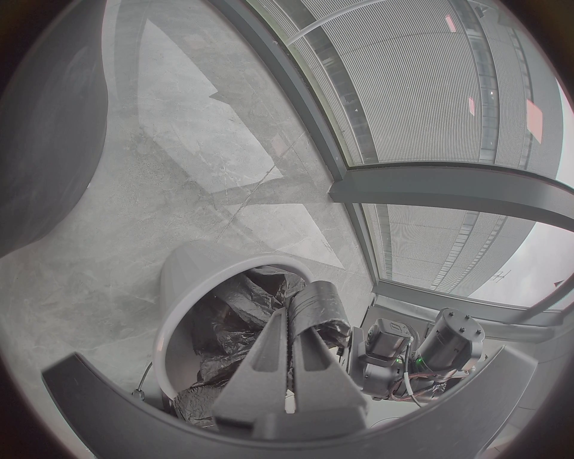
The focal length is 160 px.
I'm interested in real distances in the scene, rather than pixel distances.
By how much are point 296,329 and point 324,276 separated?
0.711 metres

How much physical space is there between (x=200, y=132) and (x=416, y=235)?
1.112 m

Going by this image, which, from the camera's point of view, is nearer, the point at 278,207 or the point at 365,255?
the point at 278,207

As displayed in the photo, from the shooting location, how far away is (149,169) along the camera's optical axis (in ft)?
0.717

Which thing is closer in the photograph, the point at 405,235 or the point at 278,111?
the point at 278,111

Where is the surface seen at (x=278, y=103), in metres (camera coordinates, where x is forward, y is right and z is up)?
(0.405, -0.026, 0.406)

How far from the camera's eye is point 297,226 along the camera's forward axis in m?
0.541

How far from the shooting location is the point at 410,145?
420mm

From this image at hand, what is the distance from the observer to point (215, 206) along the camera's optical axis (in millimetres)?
331

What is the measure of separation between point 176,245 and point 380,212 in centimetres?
92.4

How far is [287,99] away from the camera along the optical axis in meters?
0.428

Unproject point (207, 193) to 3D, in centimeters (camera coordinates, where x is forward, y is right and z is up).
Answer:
(31.3, -17.4, 8.2)

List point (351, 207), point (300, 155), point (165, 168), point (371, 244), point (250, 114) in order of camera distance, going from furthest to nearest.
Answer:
point (371, 244), point (351, 207), point (300, 155), point (250, 114), point (165, 168)

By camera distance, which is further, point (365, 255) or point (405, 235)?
point (365, 255)

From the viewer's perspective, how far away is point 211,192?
1.050ft

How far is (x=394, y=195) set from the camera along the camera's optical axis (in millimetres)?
480

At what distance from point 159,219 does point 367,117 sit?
0.683 m

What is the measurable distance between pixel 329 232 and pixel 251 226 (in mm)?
416

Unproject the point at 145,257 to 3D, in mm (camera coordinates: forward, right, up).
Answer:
(234, -276, -53)

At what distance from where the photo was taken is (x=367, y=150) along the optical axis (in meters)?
0.547

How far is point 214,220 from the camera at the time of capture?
0.334m

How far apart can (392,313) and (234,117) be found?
2.188 meters

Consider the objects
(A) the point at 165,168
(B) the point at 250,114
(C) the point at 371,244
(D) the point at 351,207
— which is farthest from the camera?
(C) the point at 371,244
